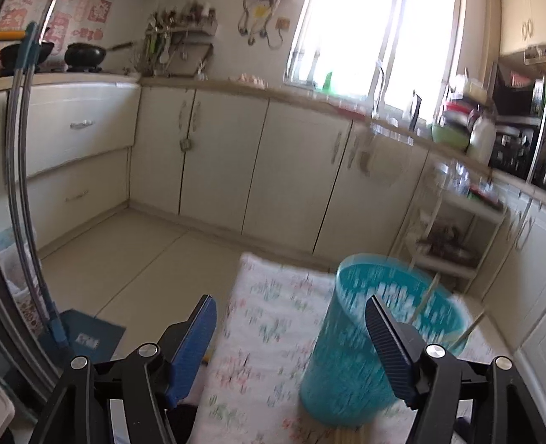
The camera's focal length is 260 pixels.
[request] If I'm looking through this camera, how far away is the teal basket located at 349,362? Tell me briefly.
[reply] Somewhere near 0.167 meters.
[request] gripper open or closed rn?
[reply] Open
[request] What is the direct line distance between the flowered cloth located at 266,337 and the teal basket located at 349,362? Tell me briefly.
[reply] The distance is about 0.167 meters.
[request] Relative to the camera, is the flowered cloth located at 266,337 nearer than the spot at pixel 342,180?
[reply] yes
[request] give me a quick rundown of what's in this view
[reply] It's a kitchen with pale cabinets running under a long counter and a bright window above it. In front is a table with a white patterned cloth, and a teal container with sticks poking out stands on it. Two black gripper fingers reach in from the bottom edge.
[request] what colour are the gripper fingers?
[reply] Black
